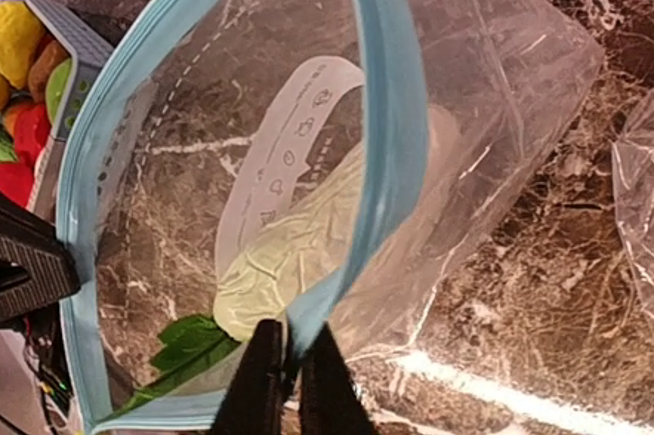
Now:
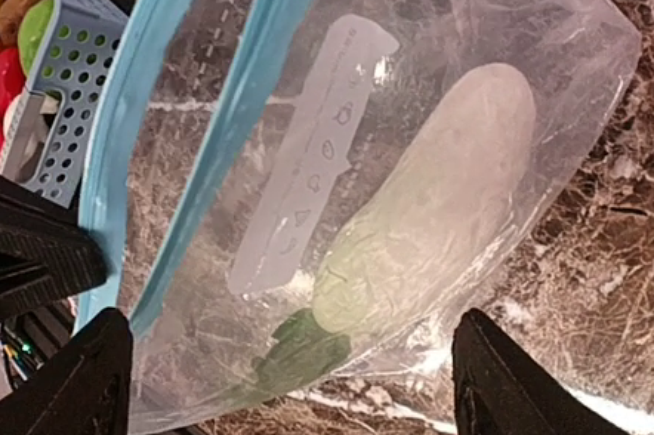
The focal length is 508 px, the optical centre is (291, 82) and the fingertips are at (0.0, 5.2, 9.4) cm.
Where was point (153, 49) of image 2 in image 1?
[128, 84]
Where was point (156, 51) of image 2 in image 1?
[131, 85]
